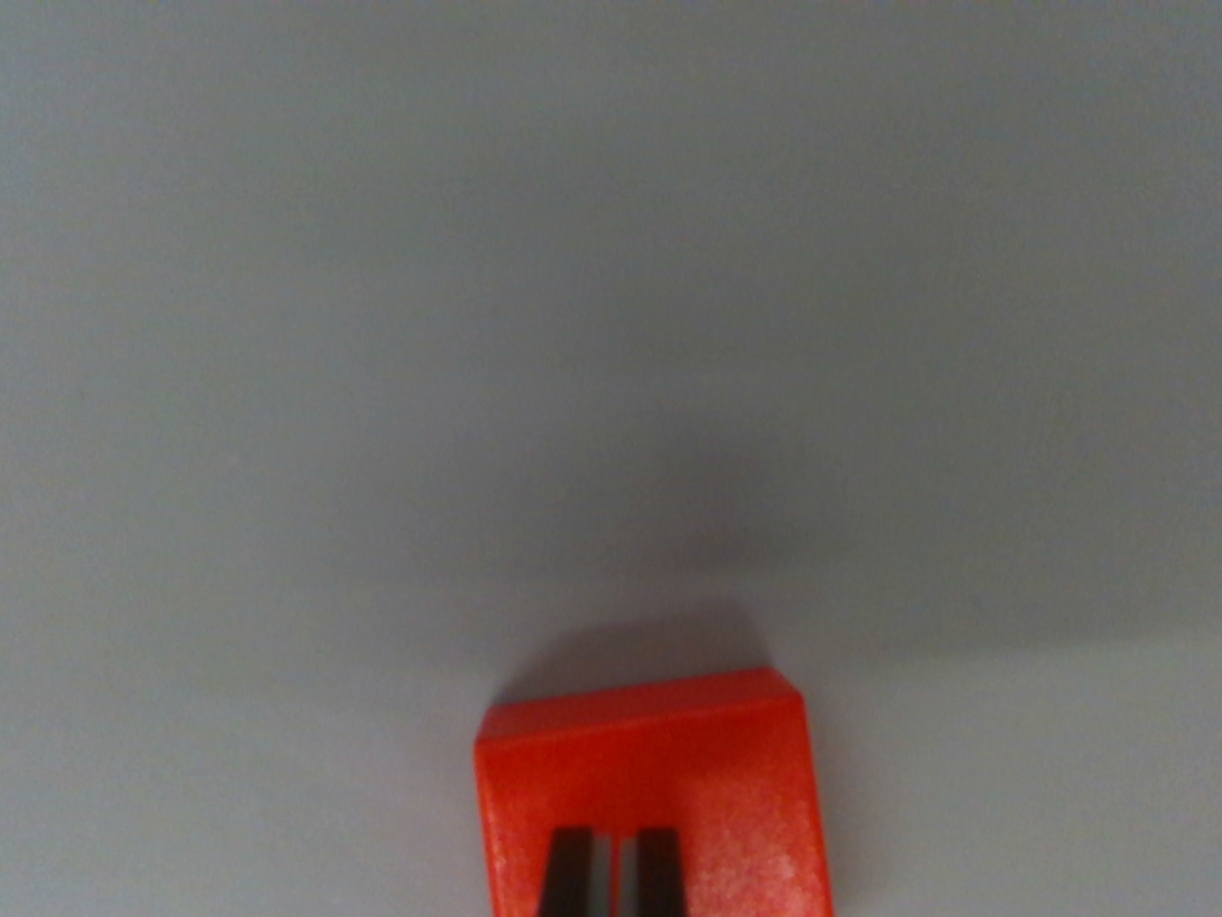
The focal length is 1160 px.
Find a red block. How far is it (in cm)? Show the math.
Location: (697, 755)
Edges: (485, 833), (814, 789)
Apparent size = sqrt((814 - 485)^2 + (833 - 789)^2) = 332 px
Actual size: about 4.4 cm
Distance = focal length * actual size / apparent size = 1160 * 4.4 / 332 = 15.4 cm
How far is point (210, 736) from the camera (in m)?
0.170
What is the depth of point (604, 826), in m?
0.155
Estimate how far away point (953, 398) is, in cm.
17.7
